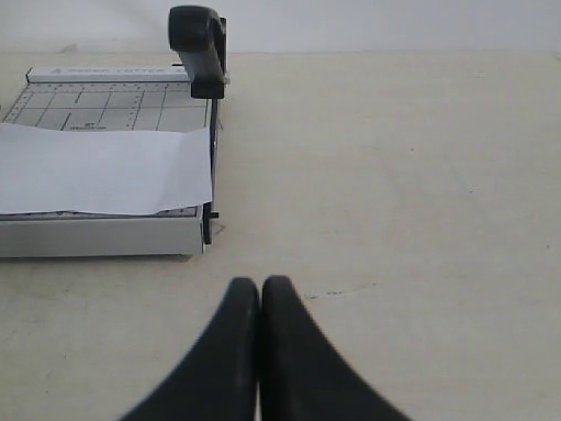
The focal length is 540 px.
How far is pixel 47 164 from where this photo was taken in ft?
1.319

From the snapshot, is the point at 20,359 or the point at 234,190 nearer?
the point at 20,359

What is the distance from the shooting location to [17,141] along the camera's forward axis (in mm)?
427

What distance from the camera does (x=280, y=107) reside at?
1.820 feet

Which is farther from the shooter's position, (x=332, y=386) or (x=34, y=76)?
(x=34, y=76)

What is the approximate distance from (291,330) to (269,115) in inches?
18.15

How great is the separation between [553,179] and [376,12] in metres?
0.290

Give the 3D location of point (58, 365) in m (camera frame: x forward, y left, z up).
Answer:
(0.319, 0.128, -0.088)

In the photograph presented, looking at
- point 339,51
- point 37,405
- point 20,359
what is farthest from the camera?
point 339,51

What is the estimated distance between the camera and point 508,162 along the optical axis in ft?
1.593

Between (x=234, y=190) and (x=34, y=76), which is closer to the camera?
(x=234, y=190)

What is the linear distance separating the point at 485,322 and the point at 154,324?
206 millimetres

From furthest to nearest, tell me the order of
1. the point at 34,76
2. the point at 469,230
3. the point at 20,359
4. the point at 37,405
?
the point at 34,76 → the point at 469,230 → the point at 20,359 → the point at 37,405

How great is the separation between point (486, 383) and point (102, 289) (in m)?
0.240

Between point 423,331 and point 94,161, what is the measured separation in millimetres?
261

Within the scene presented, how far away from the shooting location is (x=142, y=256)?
1.263ft

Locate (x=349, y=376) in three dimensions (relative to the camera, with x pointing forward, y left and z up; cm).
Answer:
(8.2, -1.0, -2.4)

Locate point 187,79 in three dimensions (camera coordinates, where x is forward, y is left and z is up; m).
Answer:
(0.512, 0.090, 0.126)

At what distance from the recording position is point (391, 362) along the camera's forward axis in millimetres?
329

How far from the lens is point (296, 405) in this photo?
0.242ft

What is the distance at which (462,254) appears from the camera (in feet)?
1.302

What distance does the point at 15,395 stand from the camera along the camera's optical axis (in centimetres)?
30.5

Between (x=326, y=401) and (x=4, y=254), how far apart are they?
1.153 ft
